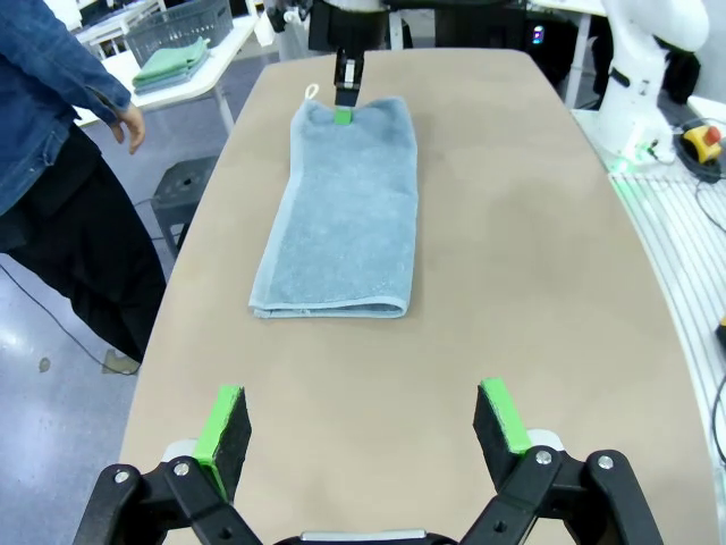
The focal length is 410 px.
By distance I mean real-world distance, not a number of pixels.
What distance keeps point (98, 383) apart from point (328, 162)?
4.676 ft

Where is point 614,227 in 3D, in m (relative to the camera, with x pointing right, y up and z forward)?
(0.325, 0.068, 0.459)

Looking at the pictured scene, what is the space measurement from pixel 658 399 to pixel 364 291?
33.2 centimetres

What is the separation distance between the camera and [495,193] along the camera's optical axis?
51.1cm

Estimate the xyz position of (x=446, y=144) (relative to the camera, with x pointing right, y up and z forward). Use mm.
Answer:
(126, 202, 584)

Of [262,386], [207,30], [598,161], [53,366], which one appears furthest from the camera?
[53,366]

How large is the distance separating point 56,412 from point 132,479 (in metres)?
1.80

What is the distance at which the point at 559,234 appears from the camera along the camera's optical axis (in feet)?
1.51

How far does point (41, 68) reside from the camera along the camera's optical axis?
46.3cm

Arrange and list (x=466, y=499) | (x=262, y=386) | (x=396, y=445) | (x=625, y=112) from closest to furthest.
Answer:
(x=466, y=499)
(x=396, y=445)
(x=262, y=386)
(x=625, y=112)

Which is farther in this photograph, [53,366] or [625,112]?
[53,366]

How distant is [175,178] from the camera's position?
140.9 centimetres

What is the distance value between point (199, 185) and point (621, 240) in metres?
1.31

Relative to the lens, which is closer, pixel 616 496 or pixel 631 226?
pixel 616 496

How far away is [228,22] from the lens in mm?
1056

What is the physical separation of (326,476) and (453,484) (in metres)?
0.11

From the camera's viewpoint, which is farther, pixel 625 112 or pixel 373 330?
pixel 625 112

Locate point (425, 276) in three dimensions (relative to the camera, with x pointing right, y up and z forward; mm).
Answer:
(70, 4, 444)

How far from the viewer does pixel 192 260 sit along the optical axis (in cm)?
49.5

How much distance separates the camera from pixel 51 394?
136.2 cm

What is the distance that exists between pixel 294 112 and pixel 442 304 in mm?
466

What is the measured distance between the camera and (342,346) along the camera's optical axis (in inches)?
15.82

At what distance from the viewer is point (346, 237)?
19.19 inches
